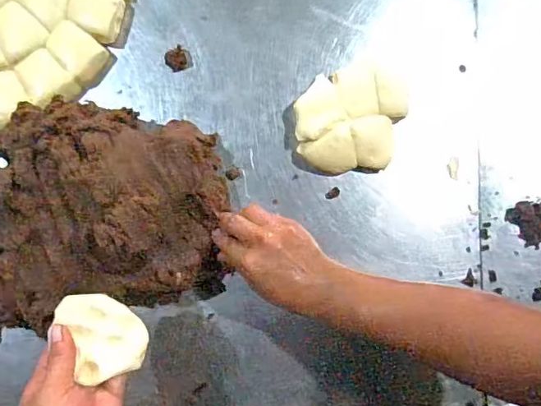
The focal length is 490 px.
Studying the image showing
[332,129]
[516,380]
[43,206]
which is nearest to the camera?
[516,380]

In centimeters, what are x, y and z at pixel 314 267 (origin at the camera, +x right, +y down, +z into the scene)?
(4.3, 6.4, 47.0)

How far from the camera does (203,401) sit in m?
0.53

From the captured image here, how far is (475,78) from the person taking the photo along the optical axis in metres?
0.58

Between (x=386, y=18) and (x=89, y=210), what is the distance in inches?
15.34

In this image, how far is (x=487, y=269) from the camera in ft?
1.85

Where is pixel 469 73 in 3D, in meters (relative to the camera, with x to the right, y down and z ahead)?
(0.236, -0.151, 0.580)

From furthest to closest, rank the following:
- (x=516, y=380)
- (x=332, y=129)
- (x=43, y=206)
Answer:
(x=332, y=129) > (x=43, y=206) > (x=516, y=380)

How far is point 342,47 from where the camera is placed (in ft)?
1.84

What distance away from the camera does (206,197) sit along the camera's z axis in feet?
1.65

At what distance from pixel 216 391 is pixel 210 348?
0.05 metres

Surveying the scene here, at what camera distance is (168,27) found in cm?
55.5

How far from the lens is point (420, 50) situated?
1.886 ft

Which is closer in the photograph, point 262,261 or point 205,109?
point 262,261

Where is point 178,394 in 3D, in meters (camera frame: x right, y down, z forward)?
(-0.101, 0.212, 0.531)

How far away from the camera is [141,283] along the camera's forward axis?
0.49m

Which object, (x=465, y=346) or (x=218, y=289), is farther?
(x=218, y=289)

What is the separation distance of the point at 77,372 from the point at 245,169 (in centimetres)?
26.8

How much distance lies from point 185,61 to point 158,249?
0.712 feet

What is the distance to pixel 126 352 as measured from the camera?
41.2 cm

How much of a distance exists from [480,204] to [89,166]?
1.418ft

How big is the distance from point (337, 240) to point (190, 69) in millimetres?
252
